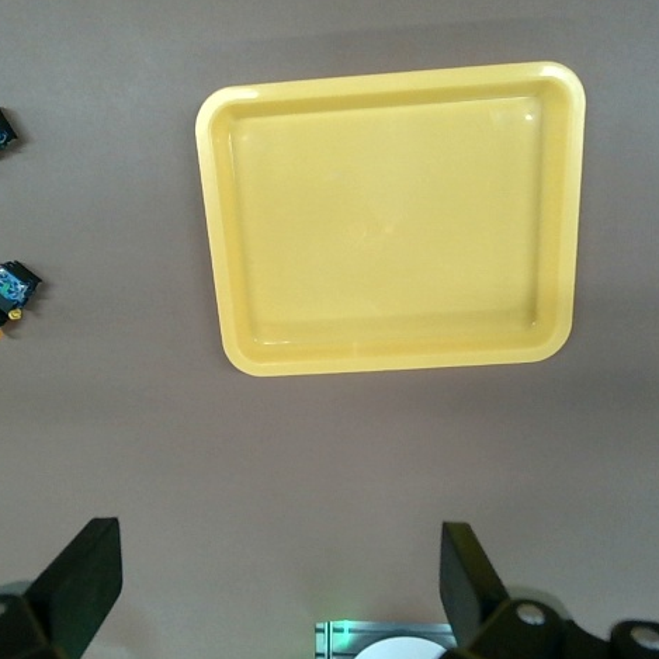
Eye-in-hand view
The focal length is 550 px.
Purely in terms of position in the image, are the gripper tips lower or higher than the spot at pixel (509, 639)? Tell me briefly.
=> In the image, the gripper tips appear higher than the spot at pixel (509, 639).
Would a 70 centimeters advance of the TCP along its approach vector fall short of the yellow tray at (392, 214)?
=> No.
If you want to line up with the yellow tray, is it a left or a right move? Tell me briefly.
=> For the yellow tray, it's right.
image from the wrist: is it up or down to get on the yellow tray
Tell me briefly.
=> Needs to go up.
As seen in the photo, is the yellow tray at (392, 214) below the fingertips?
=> No.
